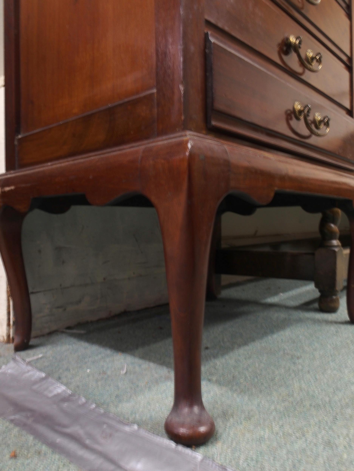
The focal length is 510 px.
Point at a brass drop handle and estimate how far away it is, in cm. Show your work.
Position in the image: (309, 53)
Edges: (288, 37), (319, 69)
Span in pixels = sqrt((319 - 288)^2 + (69 - 37)^2) = 45 px
Real span ≈ 7.4 cm
Depth = focal length * real span / span in pixels = 510 * 7.4 / 45 = 83.9 cm
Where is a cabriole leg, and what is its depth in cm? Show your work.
Position in the image: (188, 319)
Edges: (186, 206), (190, 443)
Span in pixels = sqrt((190 - 186)^2 + (443 - 206)^2) = 237 px
Real span ≈ 28.6 cm
Depth = focal length * real span / span in pixels = 510 * 28.6 / 237 = 61.5 cm
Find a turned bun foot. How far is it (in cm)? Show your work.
Position in the image: (190, 425)
Edges: (164, 423), (214, 427)
Span in pixels = sqrt((214 - 164)^2 + (427 - 423)^2) = 50 px
Real span ≈ 6.0 cm
Depth = focal length * real span / span in pixels = 510 * 6.0 / 50 = 61.2 cm
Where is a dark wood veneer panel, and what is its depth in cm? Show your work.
Position in the image: (91, 131)
Edges: (17, 156), (155, 111)
Span in pixels = sqrt((155 - 17)^2 + (156 - 111)^2) = 145 px
Real span ≈ 21.1 cm
Depth = focal length * real span / span in pixels = 510 * 21.1 / 145 = 74.2 cm
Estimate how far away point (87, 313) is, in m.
1.142
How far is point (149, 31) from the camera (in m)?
0.657
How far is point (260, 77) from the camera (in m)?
0.729
